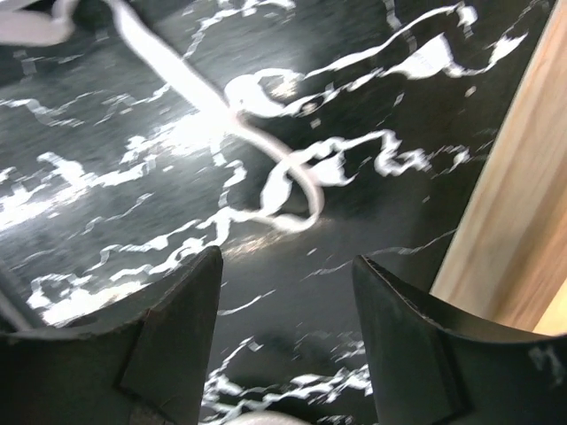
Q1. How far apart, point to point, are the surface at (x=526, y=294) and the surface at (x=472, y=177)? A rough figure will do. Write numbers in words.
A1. Six centimetres.

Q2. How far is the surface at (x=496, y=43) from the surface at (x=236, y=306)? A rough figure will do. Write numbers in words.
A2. Eighteen centimetres.

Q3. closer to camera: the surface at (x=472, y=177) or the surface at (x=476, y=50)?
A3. The surface at (x=476, y=50).

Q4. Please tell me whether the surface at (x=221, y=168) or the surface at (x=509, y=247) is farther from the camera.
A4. The surface at (x=221, y=168).

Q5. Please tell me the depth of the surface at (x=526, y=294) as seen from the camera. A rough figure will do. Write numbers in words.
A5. Twelve centimetres.

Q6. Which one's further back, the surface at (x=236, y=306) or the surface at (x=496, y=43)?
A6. The surface at (x=236, y=306).

